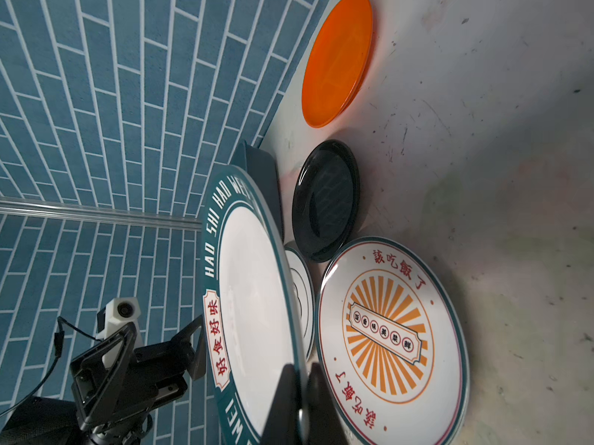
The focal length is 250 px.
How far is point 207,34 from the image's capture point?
17.84 inches

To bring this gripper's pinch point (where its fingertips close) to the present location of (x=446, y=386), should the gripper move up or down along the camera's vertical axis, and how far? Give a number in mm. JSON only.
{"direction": "down", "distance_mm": 58}

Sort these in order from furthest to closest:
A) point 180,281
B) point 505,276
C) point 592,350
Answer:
1. point 180,281
2. point 505,276
3. point 592,350

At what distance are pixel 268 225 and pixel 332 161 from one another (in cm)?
24.1

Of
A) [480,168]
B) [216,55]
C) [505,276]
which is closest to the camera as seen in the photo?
[505,276]

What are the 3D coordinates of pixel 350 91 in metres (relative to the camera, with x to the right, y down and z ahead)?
(0.065, -0.146, 0.305)

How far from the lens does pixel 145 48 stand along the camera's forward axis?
1.498 feet

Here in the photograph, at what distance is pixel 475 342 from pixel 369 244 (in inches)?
4.36

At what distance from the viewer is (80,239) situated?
0.761 m

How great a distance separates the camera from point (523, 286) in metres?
0.155

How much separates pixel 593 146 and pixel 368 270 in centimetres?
17.5

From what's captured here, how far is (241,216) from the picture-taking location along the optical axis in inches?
6.69

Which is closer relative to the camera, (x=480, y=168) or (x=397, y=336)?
(x=480, y=168)

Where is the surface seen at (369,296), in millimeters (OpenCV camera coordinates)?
(76, 73, 259)

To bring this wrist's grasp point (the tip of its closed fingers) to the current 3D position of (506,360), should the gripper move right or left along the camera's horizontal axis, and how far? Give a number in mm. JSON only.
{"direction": "right", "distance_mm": 136}

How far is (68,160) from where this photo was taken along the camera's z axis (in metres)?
0.631

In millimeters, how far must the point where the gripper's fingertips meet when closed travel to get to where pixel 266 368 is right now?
75

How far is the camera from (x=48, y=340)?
0.626m

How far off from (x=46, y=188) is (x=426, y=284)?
3.103ft

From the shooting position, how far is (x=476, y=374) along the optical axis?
172mm

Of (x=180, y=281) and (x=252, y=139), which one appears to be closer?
(x=252, y=139)

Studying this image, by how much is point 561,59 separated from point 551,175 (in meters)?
0.067

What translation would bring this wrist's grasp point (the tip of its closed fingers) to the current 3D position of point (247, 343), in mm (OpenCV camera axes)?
(-36, 29, 89)

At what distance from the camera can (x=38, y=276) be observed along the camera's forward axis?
0.675m

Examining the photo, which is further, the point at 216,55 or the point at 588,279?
the point at 216,55

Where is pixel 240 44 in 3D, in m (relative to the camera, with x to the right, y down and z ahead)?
(-0.104, -0.305, 0.475)

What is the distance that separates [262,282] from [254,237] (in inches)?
1.07
